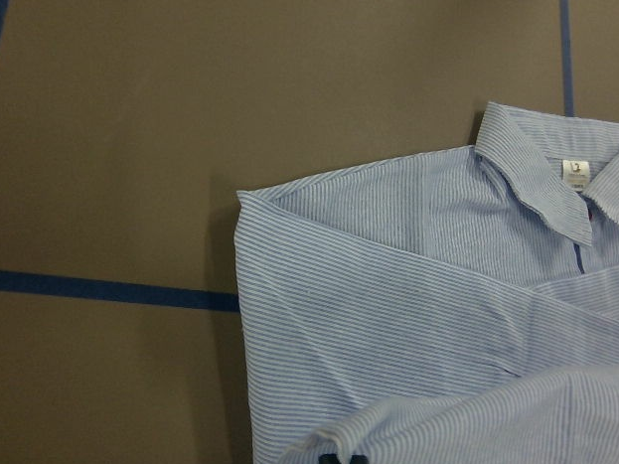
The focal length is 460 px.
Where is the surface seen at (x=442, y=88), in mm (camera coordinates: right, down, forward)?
(95, -102, 331)

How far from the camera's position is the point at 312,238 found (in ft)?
0.883

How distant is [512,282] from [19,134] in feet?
1.028

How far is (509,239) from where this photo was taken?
0.325m

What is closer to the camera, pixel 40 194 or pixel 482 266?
pixel 40 194

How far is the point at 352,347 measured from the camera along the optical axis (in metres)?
0.270

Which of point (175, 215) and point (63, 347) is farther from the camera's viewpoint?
point (175, 215)

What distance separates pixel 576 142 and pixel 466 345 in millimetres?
191

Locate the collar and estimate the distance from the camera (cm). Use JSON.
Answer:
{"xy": [549, 171], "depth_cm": 34.5}

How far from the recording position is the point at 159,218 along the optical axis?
25.3 centimetres

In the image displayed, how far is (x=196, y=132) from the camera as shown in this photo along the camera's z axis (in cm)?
26.8

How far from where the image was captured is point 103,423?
0.749 ft

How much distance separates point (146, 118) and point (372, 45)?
0.525ft

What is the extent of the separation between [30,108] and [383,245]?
21.1 cm

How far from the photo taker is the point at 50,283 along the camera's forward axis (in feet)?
0.758

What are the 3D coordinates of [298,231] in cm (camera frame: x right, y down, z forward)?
(-0.6, -0.1, 26.8)

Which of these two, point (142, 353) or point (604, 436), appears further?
point (604, 436)

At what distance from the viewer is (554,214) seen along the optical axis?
0.336 m
